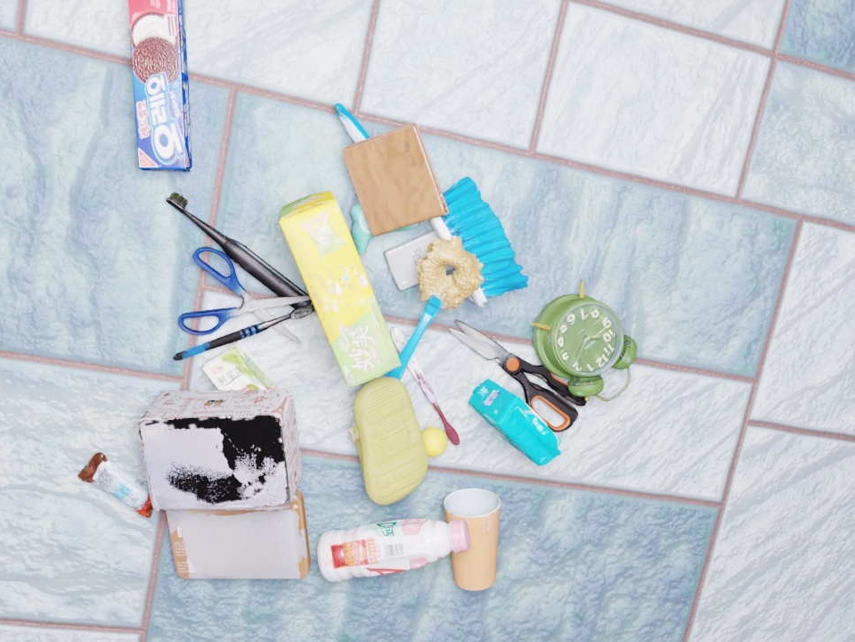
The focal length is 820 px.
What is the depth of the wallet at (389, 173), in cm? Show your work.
Edge pixels: (377, 135), (411, 225)
Actual size parallel to the image plane ≈ 11.4 cm
Apparent size = √((411 − 377)² + (225 − 135)²) = 96 px
Distance = focal length × actual size ÷ apparent size = 820 × 11.4 ÷ 96 = 97.4 cm
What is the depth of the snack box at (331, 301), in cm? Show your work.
Edge pixels: (302, 197), (377, 378)
Actual size parallel to the image plane ≈ 23.2 cm
Apparent size = √((377 − 302)² + (378 − 197)²) = 196 px
Distance = focal length × actual size ÷ apparent size = 820 × 23.2 ÷ 196 = 97.1 cm
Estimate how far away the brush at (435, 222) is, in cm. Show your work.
Edge pixels: (346, 133), (487, 296)
Actual size parallel to the image plane ≈ 26.7 cm
Apparent size = √((487 − 346)² + (296 − 133)²) = 216 px
Distance = focal length × actual size ÷ apparent size = 820 × 26.7 ÷ 216 = 101.4 cm
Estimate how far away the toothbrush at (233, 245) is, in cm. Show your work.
Edge pixels: (167, 198), (294, 295)
Actual size parallel to the image plane ≈ 19.7 cm
Apparent size = √((294 − 167)² + (295 − 198)²) = 160 px
Distance = focal length × actual size ÷ apparent size = 820 × 19.7 ÷ 160 = 101.0 cm
